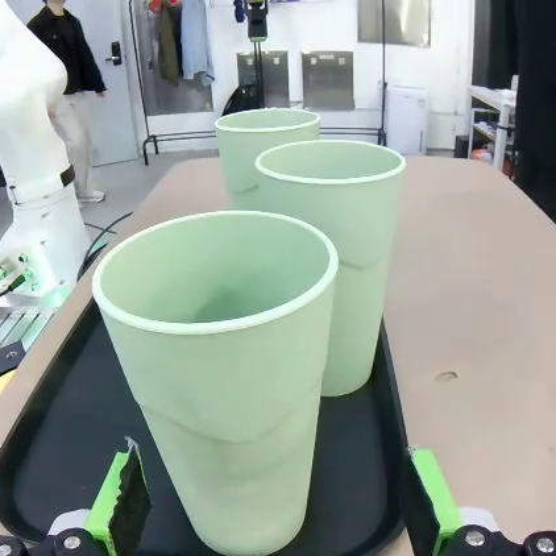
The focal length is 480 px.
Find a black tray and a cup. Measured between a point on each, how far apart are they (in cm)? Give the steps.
Black tray: pixel (63, 442), depth ≈ 30.2 cm
Cup: pixel (215, 302), depth ≈ 21.8 cm
Offset in the image plane ≈ 14.6 cm
Depth offset = 30.2 - 21.8 = 8.4 cm
Distance = sqrt(offset in the image plane^2 + depth offset^2) = sqrt(14.6^2 + 8.4^2) = 16.8 cm
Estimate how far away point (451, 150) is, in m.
3.760
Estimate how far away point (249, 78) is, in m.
3.515
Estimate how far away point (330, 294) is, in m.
0.153
